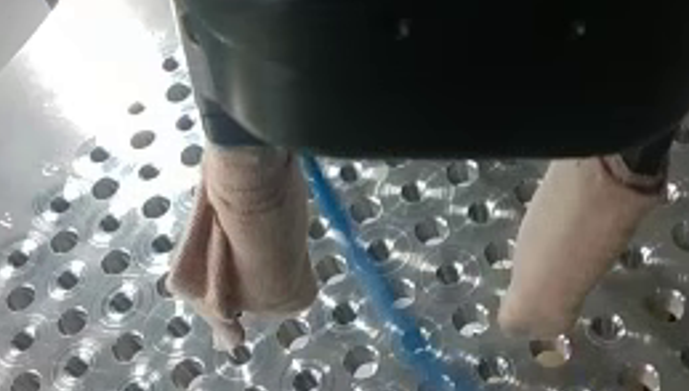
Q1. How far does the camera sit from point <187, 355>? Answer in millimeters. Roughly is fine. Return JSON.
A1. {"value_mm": 203}

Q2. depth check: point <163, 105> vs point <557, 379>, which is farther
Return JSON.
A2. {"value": "point <163, 105>"}

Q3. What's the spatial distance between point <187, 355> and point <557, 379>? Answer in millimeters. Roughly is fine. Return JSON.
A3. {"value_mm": 91}

